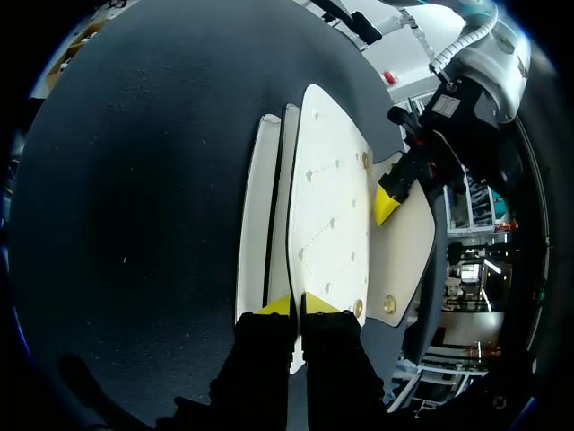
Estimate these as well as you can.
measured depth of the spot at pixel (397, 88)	2436 mm.
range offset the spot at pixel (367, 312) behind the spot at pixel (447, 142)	67 mm.
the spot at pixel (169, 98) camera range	101 mm.
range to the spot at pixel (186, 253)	111 mm.
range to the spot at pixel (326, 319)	76 mm.
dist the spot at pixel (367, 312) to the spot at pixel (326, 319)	143 mm.
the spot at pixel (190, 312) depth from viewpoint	107 mm.
